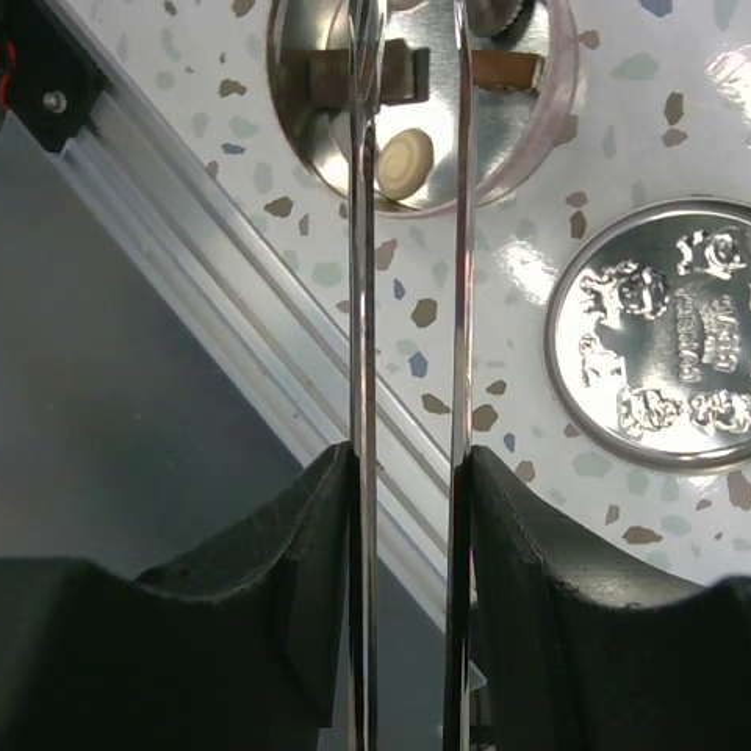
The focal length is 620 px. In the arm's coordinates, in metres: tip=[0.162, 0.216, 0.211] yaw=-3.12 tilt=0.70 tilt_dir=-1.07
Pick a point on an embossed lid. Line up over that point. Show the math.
Embossed lid: at (697, 351)
Where the gripper would land: (547, 325)
Offset right in the picture ≈ 0.075 m
Offset up in the picture ≈ -0.009 m
Picture right, in the arm's axes = (cos(yaw), sin(yaw)) = (cos(-3.12), sin(-3.12)) = (-1.000, -0.022)
Picture up, in the arm's axes = (-sin(yaw), cos(yaw)) = (0.022, -1.000)
Move = offset right * picture right + offset up * picture up = 0.075 * (-1.000, -0.022) + (-0.009) * (0.022, -1.000) = (-0.075, 0.007) m
Target = tip + move = (0.162, 0.216) + (-0.075, 0.007) = (0.087, 0.223) m
Distance to move = sqrt((-0.075)^2 + 0.007^2) = 0.075 m
Lined up before the move (within 0.02 m)? 0.075 >= 0.02, so no
